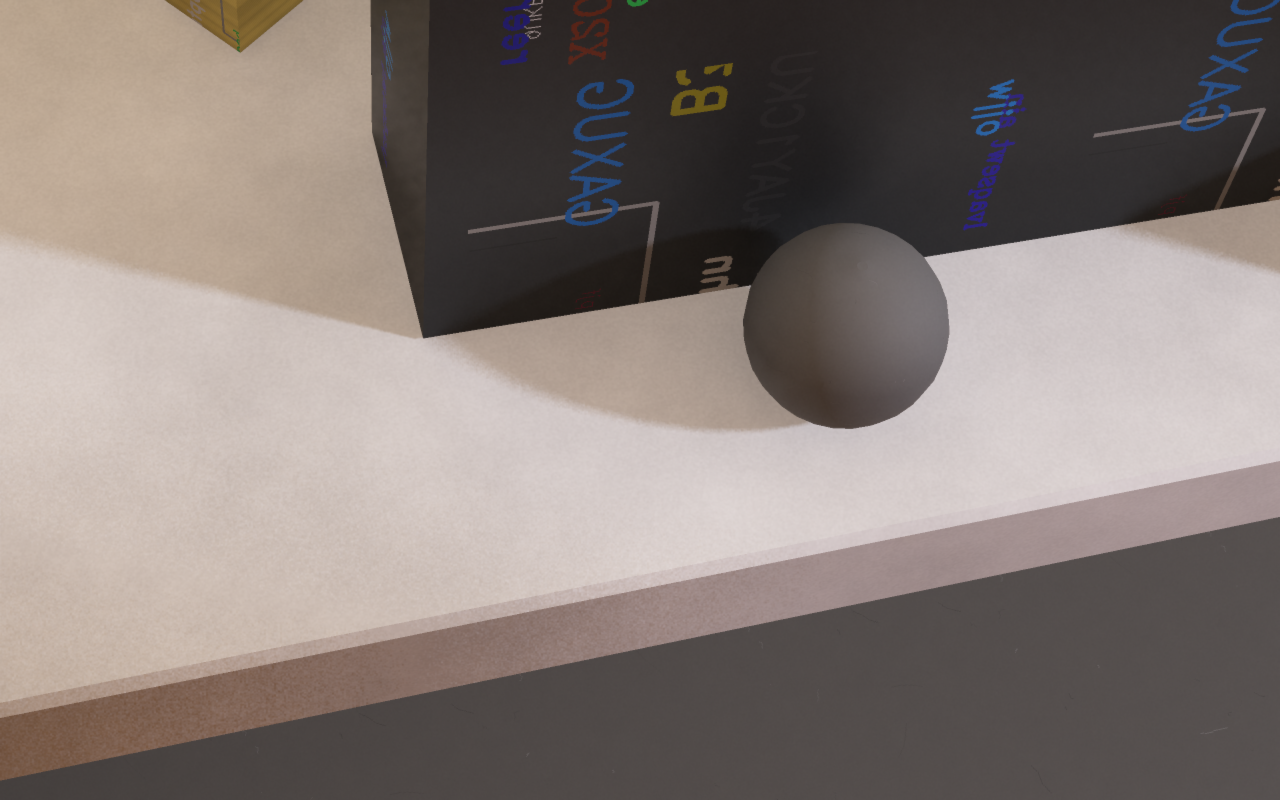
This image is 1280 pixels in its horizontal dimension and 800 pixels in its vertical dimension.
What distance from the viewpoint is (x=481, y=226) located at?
0.465m

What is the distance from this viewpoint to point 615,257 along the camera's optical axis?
1.590ft

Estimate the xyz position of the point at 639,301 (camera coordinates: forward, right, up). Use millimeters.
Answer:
(500, 0, 20)

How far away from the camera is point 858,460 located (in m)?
0.486

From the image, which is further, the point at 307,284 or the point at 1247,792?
the point at 1247,792

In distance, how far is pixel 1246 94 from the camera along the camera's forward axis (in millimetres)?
492

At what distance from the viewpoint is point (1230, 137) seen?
50.4cm

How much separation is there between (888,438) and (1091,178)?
2.73 inches

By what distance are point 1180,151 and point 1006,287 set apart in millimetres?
45

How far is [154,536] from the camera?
18.27 inches

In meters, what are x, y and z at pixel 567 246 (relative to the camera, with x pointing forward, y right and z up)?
(0.477, -0.014, 0.030)

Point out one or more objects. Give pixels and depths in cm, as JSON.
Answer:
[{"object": "ball", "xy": [846, 325], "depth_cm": 45.9}]

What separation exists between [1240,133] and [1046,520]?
89 mm

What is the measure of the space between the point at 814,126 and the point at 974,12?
0.038 m

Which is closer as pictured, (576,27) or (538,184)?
(576,27)

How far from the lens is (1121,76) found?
1.561ft

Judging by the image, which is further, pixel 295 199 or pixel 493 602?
pixel 295 199

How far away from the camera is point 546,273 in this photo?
483 mm
